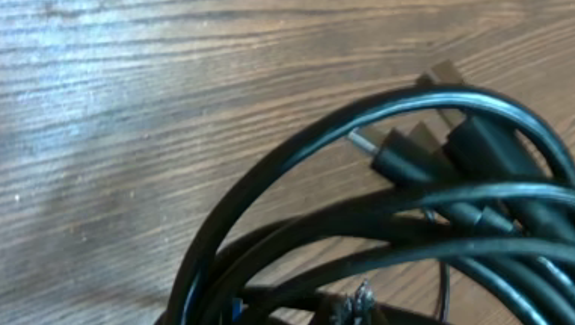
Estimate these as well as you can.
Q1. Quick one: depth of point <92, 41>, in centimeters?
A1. 21.0 cm.

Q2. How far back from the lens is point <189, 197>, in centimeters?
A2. 23.5 cm.

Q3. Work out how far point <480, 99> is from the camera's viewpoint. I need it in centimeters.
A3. 8.7 cm.

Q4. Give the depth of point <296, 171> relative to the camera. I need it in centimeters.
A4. 26.2 cm.

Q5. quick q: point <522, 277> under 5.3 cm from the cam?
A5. No.

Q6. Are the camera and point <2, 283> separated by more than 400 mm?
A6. No.

